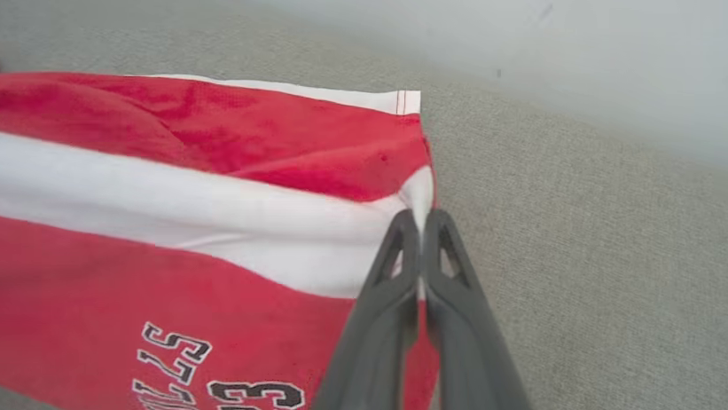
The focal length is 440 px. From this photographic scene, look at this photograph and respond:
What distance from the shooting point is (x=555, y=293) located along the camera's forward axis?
231 mm

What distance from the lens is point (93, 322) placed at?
0.509 ft

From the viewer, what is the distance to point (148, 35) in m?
0.357

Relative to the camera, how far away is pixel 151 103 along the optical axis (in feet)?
0.954

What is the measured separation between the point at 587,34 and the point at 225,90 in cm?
31.5

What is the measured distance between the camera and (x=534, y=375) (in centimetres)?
20.9

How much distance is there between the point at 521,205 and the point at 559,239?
31mm

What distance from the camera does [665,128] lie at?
39.5 cm

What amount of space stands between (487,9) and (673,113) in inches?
8.36

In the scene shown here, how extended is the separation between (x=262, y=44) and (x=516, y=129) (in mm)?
211

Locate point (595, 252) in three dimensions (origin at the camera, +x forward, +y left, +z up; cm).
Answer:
(24.4, -13.8, -2.9)

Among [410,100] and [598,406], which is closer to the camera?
[598,406]

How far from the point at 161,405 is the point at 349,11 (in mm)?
445

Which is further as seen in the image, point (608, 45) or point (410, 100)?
point (608, 45)

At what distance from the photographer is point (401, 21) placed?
0.468 m

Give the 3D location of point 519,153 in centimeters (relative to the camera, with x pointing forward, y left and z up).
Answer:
(28.8, -10.8, 3.5)

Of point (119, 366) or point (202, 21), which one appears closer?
point (119, 366)

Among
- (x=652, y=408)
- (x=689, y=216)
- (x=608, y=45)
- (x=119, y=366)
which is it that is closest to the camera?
(x=119, y=366)

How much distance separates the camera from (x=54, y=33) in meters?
0.360

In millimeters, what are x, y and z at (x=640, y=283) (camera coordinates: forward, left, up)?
(233, -160, -47)

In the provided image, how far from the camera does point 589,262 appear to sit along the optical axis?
24.0cm

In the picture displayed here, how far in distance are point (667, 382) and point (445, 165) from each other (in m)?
0.174

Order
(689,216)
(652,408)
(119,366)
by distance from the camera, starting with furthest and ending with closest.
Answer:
1. (689,216)
2. (652,408)
3. (119,366)
